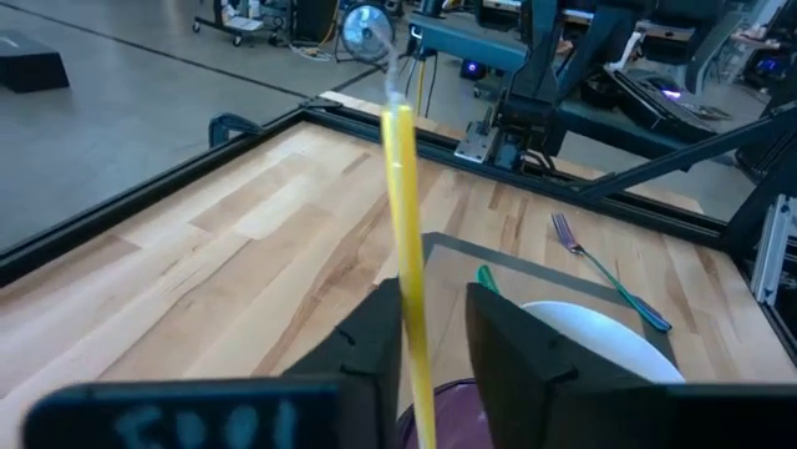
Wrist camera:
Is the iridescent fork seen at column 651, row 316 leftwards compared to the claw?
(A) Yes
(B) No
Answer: (B) No
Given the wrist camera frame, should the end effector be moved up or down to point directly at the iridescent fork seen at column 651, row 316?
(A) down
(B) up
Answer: (A) down
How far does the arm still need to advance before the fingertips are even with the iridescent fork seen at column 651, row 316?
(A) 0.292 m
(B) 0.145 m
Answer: (A) 0.292 m
